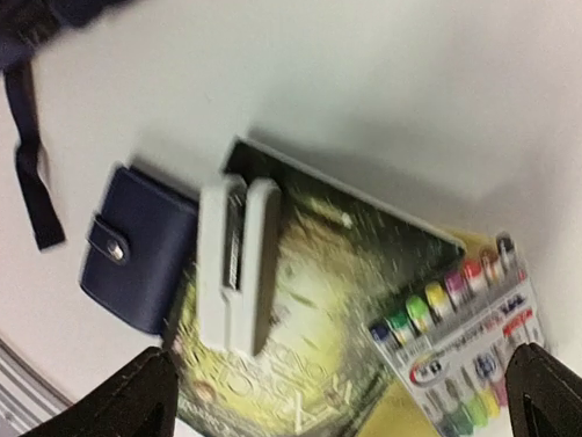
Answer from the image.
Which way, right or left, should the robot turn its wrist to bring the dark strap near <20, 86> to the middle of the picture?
left
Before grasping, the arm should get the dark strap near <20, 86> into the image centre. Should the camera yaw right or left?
left
